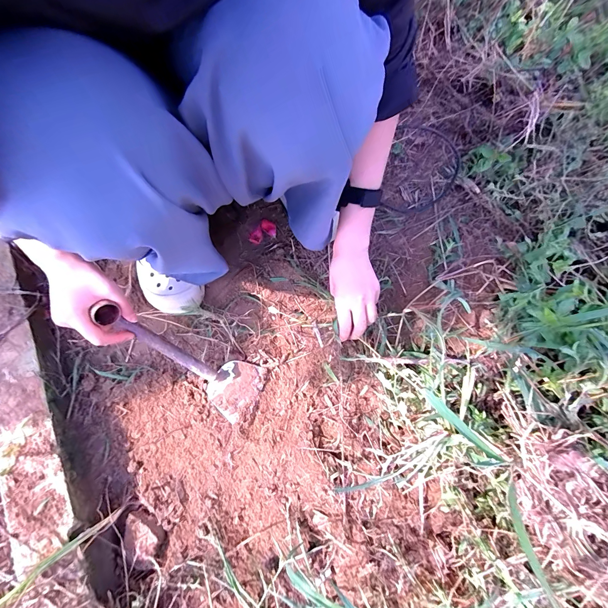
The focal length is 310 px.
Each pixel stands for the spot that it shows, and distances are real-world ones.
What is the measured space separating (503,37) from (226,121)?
659 millimetres

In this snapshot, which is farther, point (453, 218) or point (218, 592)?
point (453, 218)

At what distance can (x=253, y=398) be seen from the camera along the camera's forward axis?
0.518 meters

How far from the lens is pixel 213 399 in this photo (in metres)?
0.498

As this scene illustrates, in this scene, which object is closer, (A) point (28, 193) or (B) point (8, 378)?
(A) point (28, 193)

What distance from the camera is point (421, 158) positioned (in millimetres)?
609

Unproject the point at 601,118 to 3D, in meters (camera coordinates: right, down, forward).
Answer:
(0.445, -0.278, 0.461)

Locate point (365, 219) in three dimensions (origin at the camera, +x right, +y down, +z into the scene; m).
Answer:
(0.085, -0.116, 0.426)

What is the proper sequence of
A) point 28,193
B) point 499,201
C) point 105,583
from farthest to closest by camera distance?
point 499,201, point 105,583, point 28,193

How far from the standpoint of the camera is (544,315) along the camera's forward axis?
0.343m

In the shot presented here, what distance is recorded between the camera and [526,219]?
1.774ft

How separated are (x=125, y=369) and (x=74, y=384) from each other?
7.4 centimetres

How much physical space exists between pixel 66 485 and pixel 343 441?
0.403 m

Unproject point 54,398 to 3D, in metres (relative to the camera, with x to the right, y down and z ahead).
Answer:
(-0.376, 0.143, 0.465)

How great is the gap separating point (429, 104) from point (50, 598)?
99.5 centimetres

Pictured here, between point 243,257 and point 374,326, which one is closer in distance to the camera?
point 374,326

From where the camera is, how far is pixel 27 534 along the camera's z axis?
41.4cm

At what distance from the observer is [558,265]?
1.352 ft

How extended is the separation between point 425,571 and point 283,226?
1.951 ft

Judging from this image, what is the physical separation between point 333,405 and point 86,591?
40.3cm

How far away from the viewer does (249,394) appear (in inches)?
20.32

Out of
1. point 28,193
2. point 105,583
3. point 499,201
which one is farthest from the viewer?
point 499,201

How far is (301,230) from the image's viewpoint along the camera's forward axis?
0.453 m
